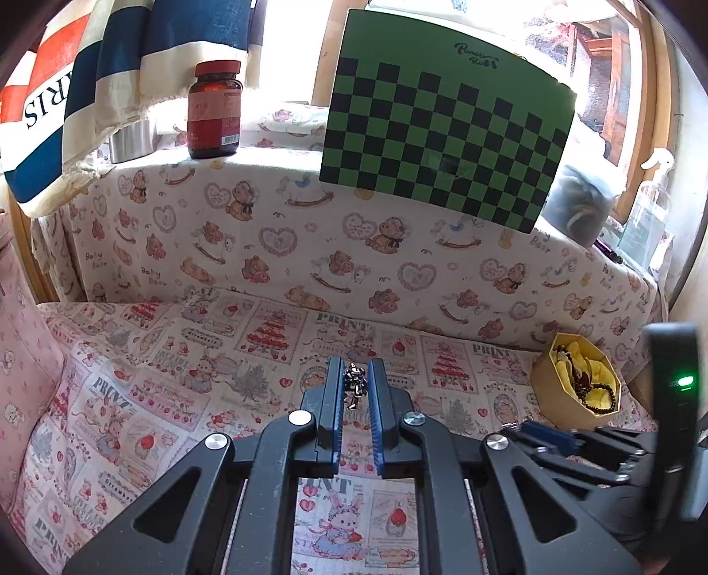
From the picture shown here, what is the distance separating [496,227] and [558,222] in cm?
11.5

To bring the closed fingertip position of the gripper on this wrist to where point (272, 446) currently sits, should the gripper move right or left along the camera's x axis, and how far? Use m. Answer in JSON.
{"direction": "left", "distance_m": 0.021}

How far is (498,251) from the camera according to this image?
22.3 cm

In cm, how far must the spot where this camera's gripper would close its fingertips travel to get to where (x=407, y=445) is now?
6.3

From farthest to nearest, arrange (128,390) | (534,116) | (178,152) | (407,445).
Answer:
1. (178,152)
2. (128,390)
3. (534,116)
4. (407,445)

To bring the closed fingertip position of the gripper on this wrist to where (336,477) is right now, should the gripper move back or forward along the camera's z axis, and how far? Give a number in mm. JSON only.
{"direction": "forward", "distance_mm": 18}

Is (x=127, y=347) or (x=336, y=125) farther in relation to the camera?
(x=127, y=347)

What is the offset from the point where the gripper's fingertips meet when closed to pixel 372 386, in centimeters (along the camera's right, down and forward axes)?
(0.8, -0.1, -3.3)

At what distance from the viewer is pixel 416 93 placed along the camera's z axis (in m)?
0.134

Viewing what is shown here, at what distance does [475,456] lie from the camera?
0.204 ft

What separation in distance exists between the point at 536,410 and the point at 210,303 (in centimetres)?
36.2

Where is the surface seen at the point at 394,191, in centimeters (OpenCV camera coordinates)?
(3.1, -7.4, 18.2)

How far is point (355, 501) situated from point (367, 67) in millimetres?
275

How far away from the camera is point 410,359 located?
253 millimetres

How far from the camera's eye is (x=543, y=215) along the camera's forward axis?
26.0 cm

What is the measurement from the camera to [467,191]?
0.174 meters

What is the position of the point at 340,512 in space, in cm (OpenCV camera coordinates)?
(-0.7, 13.3, 12.7)

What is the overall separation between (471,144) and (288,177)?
0.143m

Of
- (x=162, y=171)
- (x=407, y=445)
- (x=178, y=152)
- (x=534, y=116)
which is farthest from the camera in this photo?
(x=178, y=152)

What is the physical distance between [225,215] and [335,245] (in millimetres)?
109

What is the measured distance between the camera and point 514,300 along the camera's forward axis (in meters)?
0.253

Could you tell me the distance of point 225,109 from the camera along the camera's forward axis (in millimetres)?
191

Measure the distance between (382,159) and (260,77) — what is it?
191 mm

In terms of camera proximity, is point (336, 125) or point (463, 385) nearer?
point (336, 125)

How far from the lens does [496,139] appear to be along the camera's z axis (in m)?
0.145

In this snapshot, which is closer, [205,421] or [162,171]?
[205,421]

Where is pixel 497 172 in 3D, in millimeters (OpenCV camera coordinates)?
(104, -88, 160)
